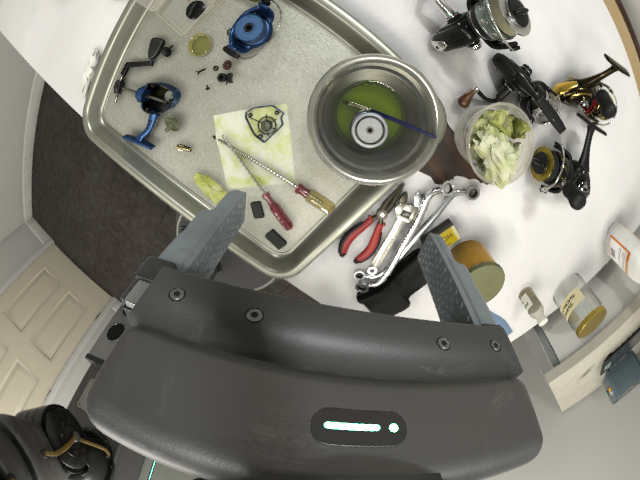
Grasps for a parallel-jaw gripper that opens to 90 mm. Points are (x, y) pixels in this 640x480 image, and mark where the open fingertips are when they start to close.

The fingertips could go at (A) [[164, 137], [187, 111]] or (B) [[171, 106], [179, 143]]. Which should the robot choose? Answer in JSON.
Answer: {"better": "A", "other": "blocked"}

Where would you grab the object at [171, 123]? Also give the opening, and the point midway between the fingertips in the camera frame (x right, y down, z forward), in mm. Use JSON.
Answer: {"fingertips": [[166, 133], [183, 113]], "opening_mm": 40, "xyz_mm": [-189, -151, 277]}

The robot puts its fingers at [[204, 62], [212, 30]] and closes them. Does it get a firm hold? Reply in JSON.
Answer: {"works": true}

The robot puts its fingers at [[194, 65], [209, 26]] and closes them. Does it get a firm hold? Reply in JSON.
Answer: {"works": true}

